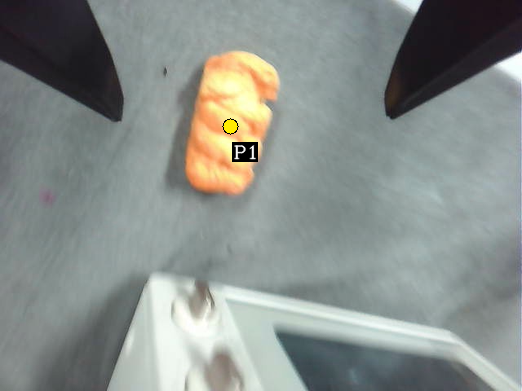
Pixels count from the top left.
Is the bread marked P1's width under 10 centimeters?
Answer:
Yes.
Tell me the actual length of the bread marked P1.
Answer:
Best guess, 10.8 centimeters.
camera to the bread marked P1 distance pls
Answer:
Somewhere near 27.4 centimeters.
